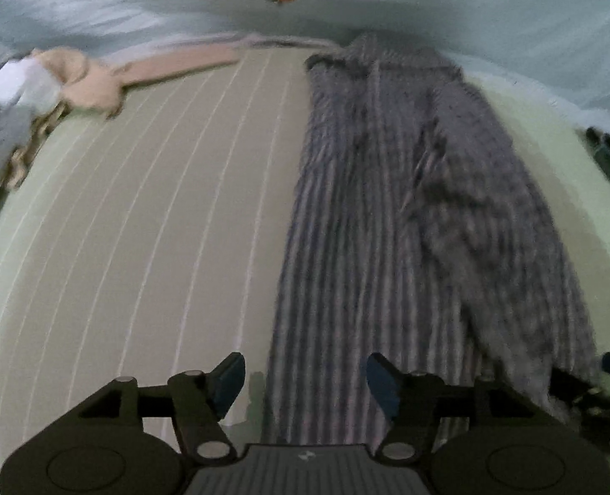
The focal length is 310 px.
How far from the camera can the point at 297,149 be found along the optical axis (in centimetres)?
28.5

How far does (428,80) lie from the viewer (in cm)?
37.7

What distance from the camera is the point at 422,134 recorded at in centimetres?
24.8

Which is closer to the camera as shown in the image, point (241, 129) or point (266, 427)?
point (266, 427)

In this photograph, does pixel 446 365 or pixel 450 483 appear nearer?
pixel 450 483

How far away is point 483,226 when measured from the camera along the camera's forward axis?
0.635 ft

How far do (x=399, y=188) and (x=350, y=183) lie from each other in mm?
37

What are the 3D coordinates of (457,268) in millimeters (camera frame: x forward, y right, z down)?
(181, 97, 12)

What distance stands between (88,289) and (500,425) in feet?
0.837

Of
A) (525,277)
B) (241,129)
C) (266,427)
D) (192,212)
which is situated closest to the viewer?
(266,427)

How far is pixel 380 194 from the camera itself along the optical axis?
0.225 metres

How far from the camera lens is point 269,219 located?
0.236 meters

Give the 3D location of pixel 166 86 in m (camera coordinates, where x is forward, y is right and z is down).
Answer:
(0.373, -0.199, -0.238)

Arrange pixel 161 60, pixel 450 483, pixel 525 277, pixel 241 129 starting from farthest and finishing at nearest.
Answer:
pixel 161 60 → pixel 241 129 → pixel 525 277 → pixel 450 483

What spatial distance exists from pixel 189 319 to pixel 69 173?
24.7 cm

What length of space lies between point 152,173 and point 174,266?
114 millimetres

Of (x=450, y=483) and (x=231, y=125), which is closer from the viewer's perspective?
(x=450, y=483)

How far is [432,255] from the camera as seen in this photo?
19.2cm

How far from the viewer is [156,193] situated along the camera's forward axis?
249 mm

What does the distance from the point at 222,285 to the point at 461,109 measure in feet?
0.997

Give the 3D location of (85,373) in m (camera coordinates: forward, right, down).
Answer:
(0.157, -0.150, 0.081)

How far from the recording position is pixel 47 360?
0.516 feet

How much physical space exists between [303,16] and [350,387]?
534 millimetres
